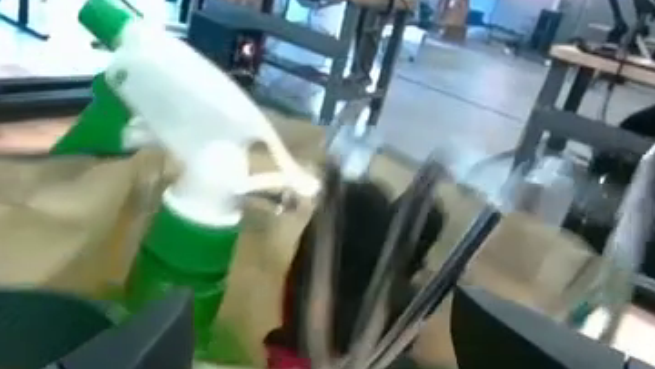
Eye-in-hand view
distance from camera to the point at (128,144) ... 18.6 centimeters
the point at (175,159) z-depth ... 18.6 centimeters
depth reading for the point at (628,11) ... 347.5 centimeters
